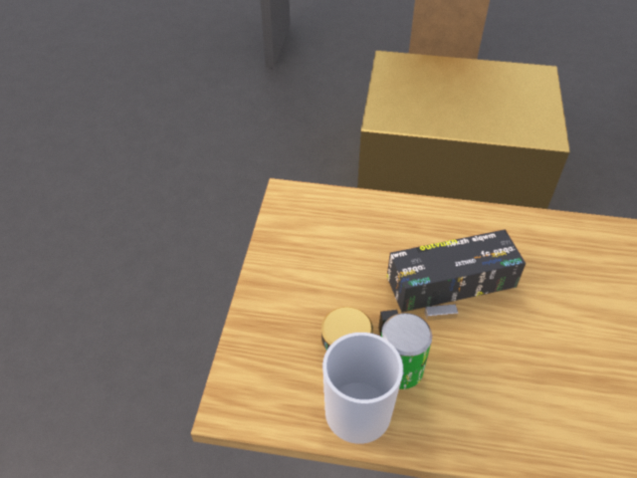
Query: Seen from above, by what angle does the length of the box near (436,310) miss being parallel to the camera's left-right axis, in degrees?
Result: 6 deg.
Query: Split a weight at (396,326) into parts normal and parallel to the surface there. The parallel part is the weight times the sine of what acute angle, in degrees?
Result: 0 deg.
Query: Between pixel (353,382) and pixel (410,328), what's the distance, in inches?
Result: 5 inches.
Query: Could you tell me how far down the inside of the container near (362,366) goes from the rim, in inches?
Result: 5 inches.
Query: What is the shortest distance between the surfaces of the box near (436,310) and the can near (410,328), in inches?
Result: 3 inches.
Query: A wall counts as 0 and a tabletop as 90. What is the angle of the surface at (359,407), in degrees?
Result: 1 deg.
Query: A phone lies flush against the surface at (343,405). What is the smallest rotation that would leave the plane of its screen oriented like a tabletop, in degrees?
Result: 88 deg.
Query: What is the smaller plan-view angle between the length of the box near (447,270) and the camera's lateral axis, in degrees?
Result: 14 deg.
